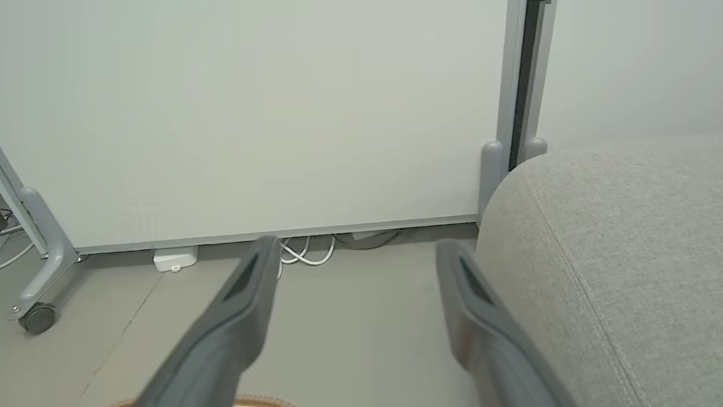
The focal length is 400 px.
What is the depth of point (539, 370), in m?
0.07
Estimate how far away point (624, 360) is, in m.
0.24
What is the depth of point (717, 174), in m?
0.35
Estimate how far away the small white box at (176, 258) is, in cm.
92.1
